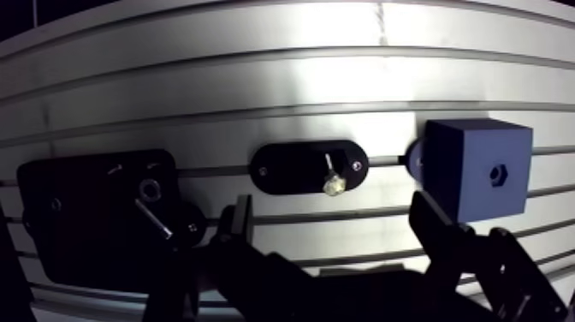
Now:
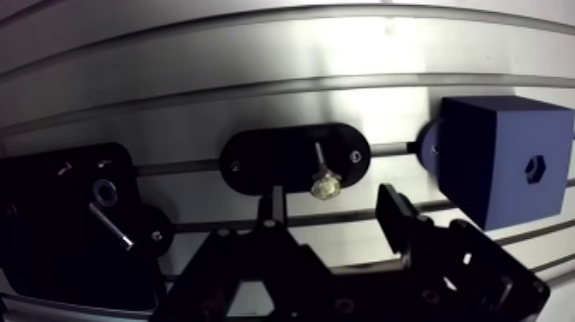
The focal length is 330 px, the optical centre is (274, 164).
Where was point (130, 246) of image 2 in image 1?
[169, 235]
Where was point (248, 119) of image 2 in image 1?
[273, 134]
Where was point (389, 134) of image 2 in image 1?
[384, 149]
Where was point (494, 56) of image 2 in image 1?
[472, 86]
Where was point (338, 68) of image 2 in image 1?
[343, 95]
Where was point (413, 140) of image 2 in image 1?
[403, 154]
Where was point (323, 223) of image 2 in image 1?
[330, 219]
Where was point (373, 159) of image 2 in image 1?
[371, 169]
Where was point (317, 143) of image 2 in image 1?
[326, 154]
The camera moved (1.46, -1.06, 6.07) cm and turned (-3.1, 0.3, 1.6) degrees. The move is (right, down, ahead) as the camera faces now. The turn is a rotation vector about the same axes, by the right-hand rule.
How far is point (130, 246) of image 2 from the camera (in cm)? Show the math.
In image 1: (169, 235)
Lens distortion: too large to triangulate
Estimated depth ≈ 23.5 cm
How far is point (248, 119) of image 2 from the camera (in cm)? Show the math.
In image 1: (273, 134)
Lens distortion: small
Without the rotation = (273, 134) rotated by (3.1, -0.3, -1.6) degrees = (270, 116)
Disparity in x = 270 − 248 = 22 px
Pixels from centre = 270 − 274 = -4 px
Depth = (focal length × move right − pixels from centre × move ahead) / disparity = (330 × 1.46 − (-4) × 6.07) / 22 = (481.8 − (-24.28)) / 22 = 506.08 / 22 = 23.0 cm
